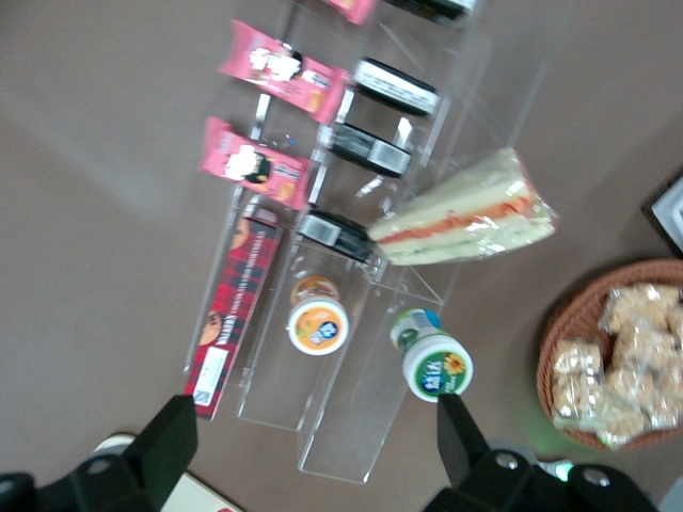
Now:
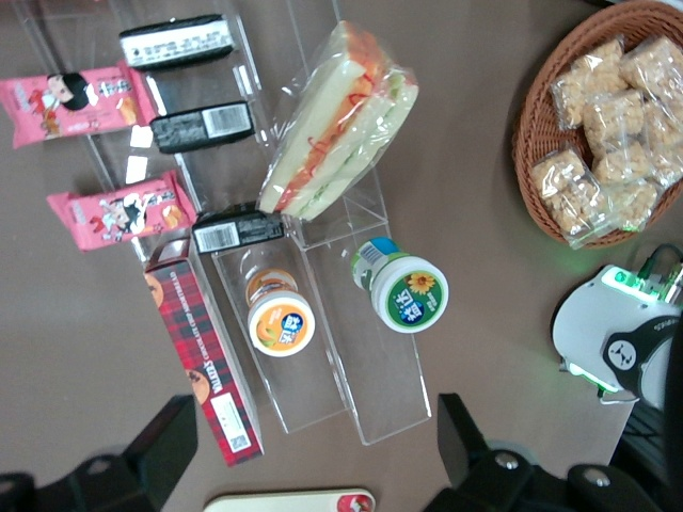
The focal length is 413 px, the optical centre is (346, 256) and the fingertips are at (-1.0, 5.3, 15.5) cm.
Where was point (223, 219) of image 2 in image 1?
[333, 220]
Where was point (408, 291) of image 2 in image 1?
[440, 364]
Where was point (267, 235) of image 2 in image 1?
[355, 253]
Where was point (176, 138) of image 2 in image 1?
[348, 145]
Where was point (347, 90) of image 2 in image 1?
[506, 198]
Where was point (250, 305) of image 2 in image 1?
[304, 295]
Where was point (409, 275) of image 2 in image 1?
[449, 353]
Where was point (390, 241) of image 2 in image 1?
[436, 319]
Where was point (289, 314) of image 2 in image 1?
[331, 322]
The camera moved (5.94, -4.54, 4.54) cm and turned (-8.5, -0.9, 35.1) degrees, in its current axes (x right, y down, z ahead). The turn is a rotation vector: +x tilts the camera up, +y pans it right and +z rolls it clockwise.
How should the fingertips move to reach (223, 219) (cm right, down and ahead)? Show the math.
Same point in image 1: (333, 220)
Lens distortion: small
Corrected for the turn = (333, 220) rotated by (8.5, 0.9, -35.1) degrees = (302, 173)
Parallax in x = 302 - 223 = 79 px
Pixels from centre = 302 - 346 = -44 px
Depth = (focal length · move right - pixels from centre · move ahead) / parallax = (413 · 5.94 - (-44) · 4.54) / 79 = (2453.22 - (-199.76)) / 79 = 2652.98 / 79 = 33.6 cm
Right of the camera = (x - centre x) · depth / focal length = (223 - 346) · 33.6 / 413 = -10.0 cm
Down from the camera = (y - centre y) · depth / focal length = (219 - 256) · 33.6 / 413 = -3.0 cm
From the fingertips = (right, down, depth) - fingertips = (-10.0, -3.0, 33.6) - (-1.0, 5.3, 15.5) = (-9.0, -8.3, 18.1) cm
Would closing now pinch that exact spot? no
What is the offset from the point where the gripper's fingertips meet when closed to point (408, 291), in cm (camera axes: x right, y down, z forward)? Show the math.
Same point in image 1: (440, 364)
Lens distortion: small
Corrected for the turn = (440, 364) rotated by (8.5, 0.9, -35.1) degrees = (471, 231)
Parallax in x = 471 - 408 = 63 px
Pixels from centre = 471 - 346 = 125 px
Depth = (focal length · move right - pixels from centre · move ahead) / parallax = (413 · 5.94 - 125 · 4.54) / 63 = (2453.22 - 567.5) / 63 = 1885.72 / 63 = 29.9 cm
Right of the camera = (x - centre x) · depth / focal length = (408 - 346) · 29.9 / 413 = 4.5 cm
Down from the camera = (y - centre y) · depth / focal length = (291 - 256) · 29.9 / 413 = 2.5 cm
From the fingertips = (right, down, depth) - fingertips = (4.5, 2.5, 29.9) - (-1.0, 5.3, 15.5) = (5.5, -2.8, 14.4) cm
Would closing now pinch that exact spot? no
